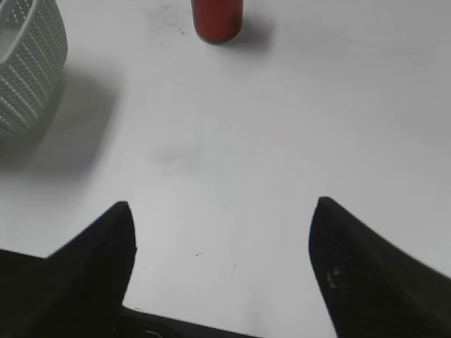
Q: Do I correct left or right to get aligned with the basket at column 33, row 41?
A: left
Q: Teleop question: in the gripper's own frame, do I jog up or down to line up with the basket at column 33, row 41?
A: Up
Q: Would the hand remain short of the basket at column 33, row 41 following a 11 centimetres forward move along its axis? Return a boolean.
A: True
